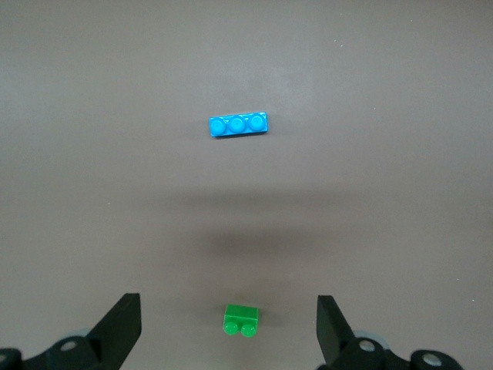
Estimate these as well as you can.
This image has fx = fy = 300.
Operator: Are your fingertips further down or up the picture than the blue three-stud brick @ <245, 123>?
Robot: down
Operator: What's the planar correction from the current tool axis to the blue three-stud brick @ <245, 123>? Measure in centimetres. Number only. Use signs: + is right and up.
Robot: 0.4, 13.8
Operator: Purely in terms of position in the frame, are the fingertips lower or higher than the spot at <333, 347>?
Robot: higher
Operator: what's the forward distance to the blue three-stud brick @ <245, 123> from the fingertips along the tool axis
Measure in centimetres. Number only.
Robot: 33.1
